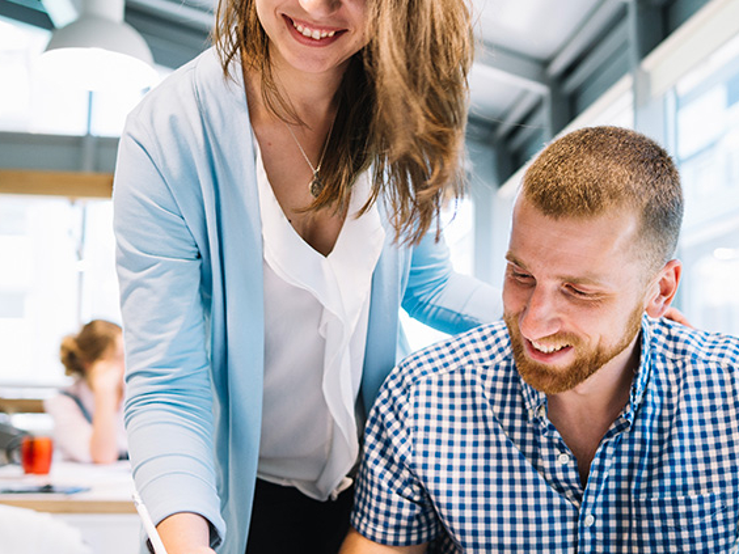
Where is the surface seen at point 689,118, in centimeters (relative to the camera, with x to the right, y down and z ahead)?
(145, -72, 429)

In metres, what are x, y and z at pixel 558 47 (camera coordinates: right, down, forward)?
(1.13, -1.37, 5.72)

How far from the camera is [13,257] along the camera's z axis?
7.55 m

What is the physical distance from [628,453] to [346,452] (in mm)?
381

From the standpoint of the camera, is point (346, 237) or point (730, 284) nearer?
point (346, 237)

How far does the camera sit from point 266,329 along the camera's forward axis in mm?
1289

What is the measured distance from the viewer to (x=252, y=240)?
1187mm

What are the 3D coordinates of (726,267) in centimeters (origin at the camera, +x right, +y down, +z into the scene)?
(146, -4, 387)

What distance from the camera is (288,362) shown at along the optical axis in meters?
1.30

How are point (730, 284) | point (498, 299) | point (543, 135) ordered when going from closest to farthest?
point (498, 299) → point (730, 284) → point (543, 135)

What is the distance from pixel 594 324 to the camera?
122 centimetres

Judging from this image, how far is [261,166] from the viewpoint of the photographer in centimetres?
119

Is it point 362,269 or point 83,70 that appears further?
point 83,70

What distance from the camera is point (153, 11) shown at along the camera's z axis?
8.12 m

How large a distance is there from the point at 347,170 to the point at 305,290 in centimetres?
17

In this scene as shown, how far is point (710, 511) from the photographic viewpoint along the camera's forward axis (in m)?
1.23

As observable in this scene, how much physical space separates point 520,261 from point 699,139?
3281 millimetres

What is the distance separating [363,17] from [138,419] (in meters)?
0.52

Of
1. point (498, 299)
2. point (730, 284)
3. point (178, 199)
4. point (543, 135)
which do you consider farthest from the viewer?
point (543, 135)

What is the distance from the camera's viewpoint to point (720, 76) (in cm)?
396

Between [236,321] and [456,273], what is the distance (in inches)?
17.9

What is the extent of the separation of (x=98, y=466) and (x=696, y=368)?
2.68 meters

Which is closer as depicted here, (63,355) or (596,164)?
(596,164)
